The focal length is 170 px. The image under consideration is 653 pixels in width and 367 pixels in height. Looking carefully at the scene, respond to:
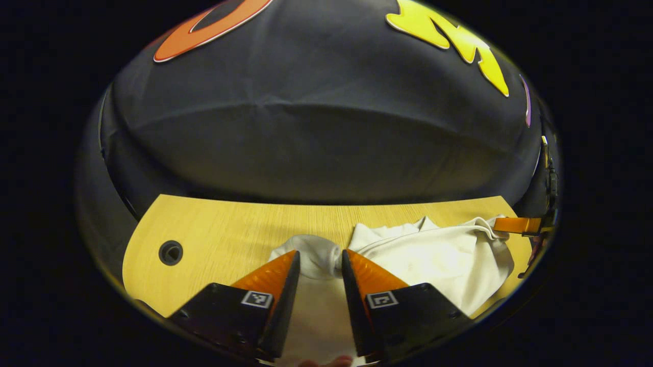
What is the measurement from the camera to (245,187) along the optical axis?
239mm

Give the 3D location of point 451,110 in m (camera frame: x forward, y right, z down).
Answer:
(0.160, 0.187, -0.129)

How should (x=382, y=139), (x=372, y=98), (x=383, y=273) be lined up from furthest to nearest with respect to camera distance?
(x=382, y=139) → (x=372, y=98) → (x=383, y=273)

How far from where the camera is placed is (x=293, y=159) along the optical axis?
210 millimetres

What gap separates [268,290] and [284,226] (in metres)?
0.14

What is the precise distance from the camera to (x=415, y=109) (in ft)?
0.54

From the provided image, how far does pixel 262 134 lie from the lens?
183 millimetres

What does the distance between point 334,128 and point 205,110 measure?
173 millimetres

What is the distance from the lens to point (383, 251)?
170mm

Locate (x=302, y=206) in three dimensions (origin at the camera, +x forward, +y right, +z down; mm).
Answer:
(245, -34, 32)

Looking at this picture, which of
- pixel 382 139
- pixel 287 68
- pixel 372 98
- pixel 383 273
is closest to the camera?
pixel 383 273

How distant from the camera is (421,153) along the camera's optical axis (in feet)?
0.69

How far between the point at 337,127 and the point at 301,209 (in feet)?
0.46

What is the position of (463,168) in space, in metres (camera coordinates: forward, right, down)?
(0.239, 0.278, -0.044)

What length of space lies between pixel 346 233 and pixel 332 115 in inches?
6.63

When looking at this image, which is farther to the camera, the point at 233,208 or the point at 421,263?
the point at 233,208

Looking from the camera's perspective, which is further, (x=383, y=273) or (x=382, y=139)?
(x=382, y=139)

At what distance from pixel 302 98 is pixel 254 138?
8.2 centimetres

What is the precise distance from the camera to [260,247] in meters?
0.17

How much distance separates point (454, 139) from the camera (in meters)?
0.20

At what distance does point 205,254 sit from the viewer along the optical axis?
14.9cm

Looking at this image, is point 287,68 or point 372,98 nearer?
point 287,68

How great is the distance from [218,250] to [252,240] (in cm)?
5.1
